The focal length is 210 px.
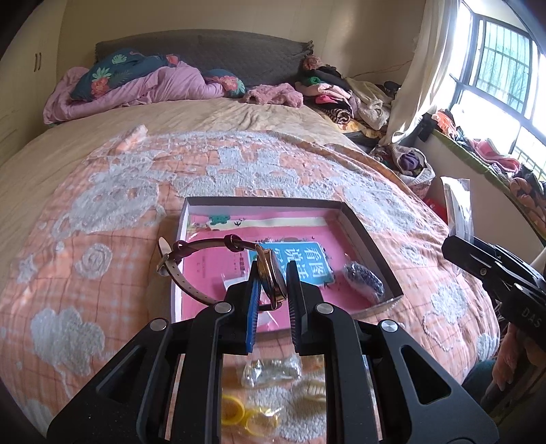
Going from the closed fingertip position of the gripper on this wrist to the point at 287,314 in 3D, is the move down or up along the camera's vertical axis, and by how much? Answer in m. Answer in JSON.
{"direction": "down", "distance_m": 0.084}

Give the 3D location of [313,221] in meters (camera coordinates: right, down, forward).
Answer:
(0.079, 0.007, 0.396)

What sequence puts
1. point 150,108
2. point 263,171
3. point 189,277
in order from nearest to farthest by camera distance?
1. point 189,277
2. point 263,171
3. point 150,108

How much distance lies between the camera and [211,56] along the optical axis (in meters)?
1.390

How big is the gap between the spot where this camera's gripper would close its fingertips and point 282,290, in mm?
25

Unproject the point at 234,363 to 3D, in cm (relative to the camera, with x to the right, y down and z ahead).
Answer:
(-4.1, 15.7, 18.5)

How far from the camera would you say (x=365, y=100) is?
142.9 cm

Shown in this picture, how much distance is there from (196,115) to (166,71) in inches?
22.61

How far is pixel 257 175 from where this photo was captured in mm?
490

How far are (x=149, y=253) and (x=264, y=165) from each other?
14.48 inches

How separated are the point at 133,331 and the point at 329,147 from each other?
82.4 centimetres

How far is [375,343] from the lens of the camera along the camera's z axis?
6.3 cm

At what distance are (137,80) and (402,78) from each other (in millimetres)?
2270

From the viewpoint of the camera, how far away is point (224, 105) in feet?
3.506

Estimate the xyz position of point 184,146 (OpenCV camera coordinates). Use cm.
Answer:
(-25.7, -20.6, 55.3)

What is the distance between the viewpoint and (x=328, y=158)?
2.225 feet

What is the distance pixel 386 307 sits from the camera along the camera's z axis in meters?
0.255

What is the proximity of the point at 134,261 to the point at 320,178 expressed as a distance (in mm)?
474

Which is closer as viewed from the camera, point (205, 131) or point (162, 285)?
point (162, 285)

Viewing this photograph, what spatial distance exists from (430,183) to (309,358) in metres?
1.579

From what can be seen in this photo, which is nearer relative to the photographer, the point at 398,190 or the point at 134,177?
the point at 134,177

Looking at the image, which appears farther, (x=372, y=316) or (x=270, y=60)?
(x=270, y=60)

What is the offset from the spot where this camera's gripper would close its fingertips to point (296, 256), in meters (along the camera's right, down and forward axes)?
(0.037, 0.025, 0.185)

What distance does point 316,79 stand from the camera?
1.444 metres

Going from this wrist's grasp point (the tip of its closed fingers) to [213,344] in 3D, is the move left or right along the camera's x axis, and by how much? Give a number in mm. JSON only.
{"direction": "left", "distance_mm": 19}

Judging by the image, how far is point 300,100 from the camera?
1.304m

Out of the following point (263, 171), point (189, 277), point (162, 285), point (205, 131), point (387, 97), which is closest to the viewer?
point (162, 285)
